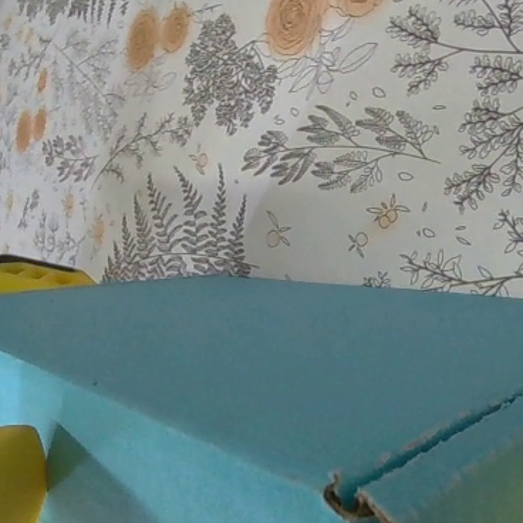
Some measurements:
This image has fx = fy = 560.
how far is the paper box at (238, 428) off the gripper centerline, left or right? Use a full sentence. Relative to the jaws, the side-to-side position of the paper box at (238, 428) is 0.011 m left.
